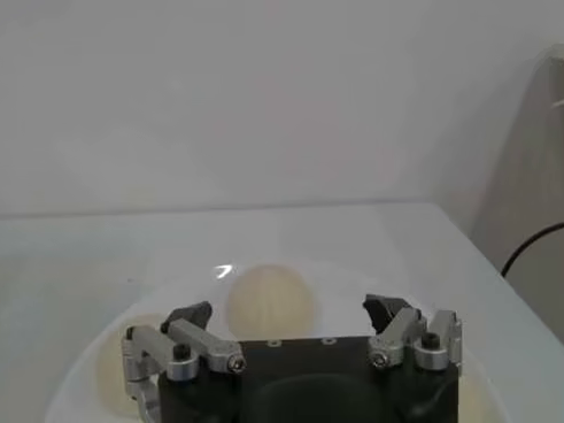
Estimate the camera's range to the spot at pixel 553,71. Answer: approximately 0.525 meters
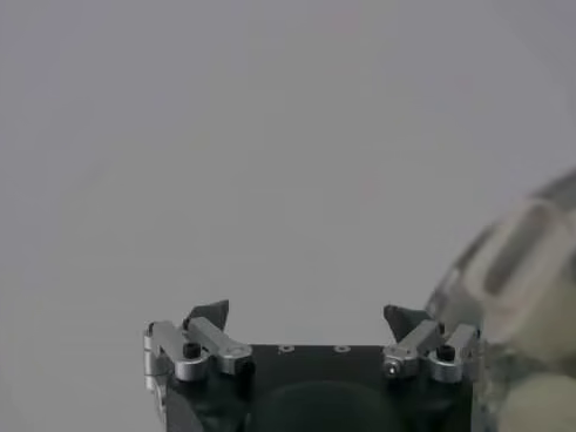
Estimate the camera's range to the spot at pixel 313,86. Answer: approximately 0.550 meters
